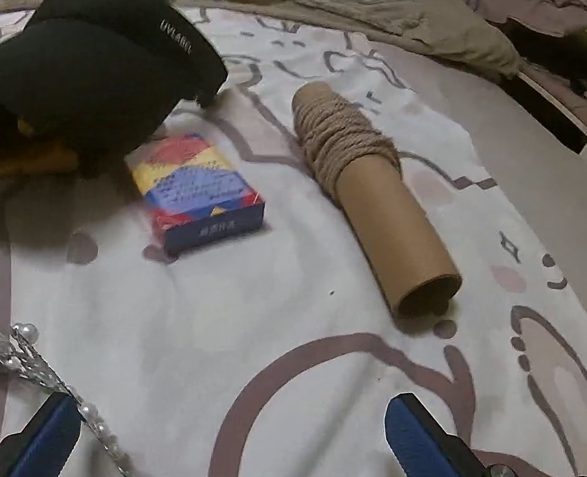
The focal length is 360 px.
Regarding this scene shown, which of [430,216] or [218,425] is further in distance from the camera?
[430,216]

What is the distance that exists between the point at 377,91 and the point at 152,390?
43.8cm

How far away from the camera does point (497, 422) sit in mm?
149

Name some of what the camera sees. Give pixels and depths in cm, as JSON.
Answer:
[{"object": "twine-wrapped cardboard tube", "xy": [371, 194], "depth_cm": 20.6}, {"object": "black visor cap", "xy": [114, 59], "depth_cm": 17.5}, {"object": "colourful card box", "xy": [199, 194], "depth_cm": 18.7}]

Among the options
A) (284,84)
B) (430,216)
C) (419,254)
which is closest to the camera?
(419,254)

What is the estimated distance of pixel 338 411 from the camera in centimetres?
13.5

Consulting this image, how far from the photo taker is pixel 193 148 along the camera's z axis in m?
0.220

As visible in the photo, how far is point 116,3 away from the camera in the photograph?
0.591 feet

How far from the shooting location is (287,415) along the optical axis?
12.9 cm

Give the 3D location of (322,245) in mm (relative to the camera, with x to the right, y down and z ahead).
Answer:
(17, 4, 206)

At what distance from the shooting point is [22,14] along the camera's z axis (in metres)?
0.434

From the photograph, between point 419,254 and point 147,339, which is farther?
point 419,254

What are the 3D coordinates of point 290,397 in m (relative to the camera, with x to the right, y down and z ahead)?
(0.000, 0.063, 0.135)

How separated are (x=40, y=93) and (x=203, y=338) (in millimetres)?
139

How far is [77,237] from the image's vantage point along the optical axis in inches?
6.40

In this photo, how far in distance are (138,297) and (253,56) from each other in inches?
15.12

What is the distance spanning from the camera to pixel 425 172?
1.060ft
